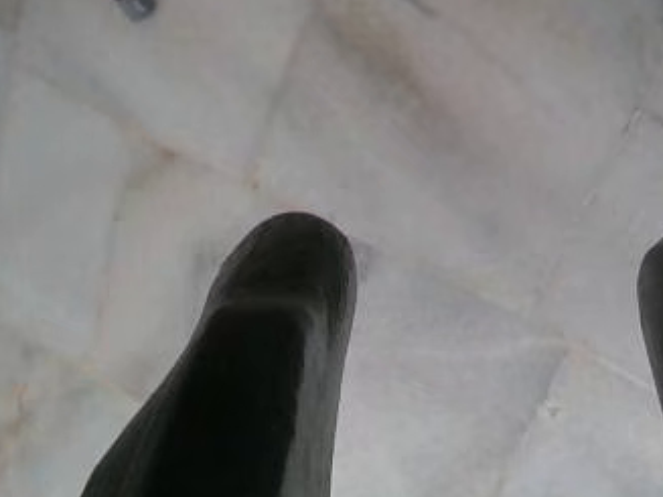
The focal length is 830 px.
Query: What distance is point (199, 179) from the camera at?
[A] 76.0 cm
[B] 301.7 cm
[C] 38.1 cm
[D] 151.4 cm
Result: [A]
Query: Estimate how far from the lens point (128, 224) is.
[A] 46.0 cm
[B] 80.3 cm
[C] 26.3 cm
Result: [B]
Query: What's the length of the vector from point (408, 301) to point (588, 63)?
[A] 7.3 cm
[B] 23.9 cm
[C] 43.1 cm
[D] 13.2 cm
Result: [B]
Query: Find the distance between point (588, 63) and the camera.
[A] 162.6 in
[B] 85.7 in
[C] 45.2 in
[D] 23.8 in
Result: [D]
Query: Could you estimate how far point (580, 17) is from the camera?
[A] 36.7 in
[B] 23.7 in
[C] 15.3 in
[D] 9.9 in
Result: [B]
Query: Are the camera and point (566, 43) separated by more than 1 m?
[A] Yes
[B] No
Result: [B]
